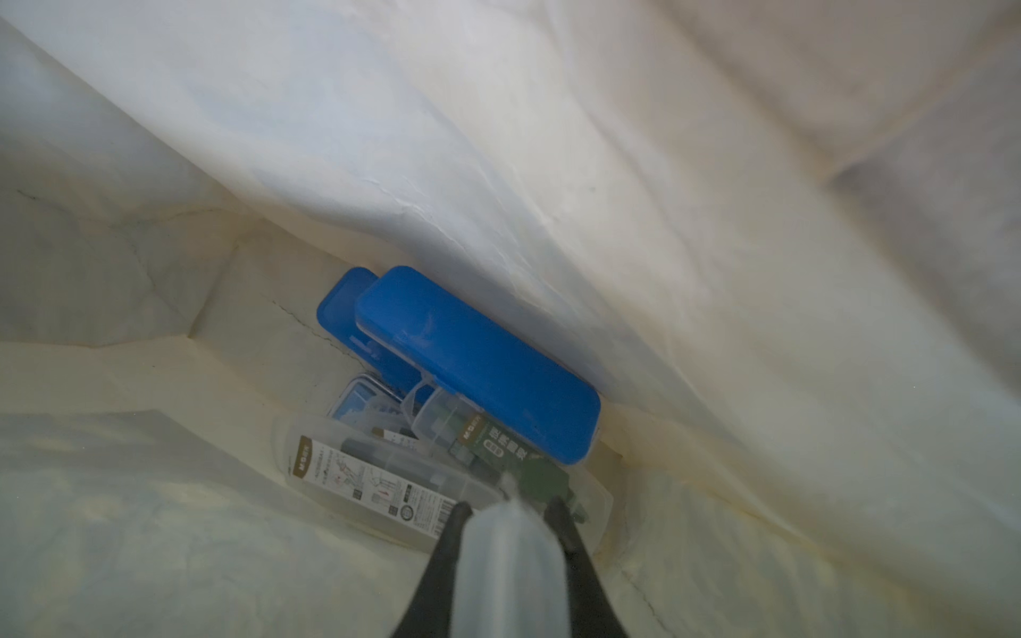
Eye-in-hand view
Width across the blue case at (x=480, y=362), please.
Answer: Approx. 46 mm
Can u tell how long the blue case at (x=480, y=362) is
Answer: Approx. 158 mm
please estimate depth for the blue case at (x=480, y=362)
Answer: Approx. 212 mm
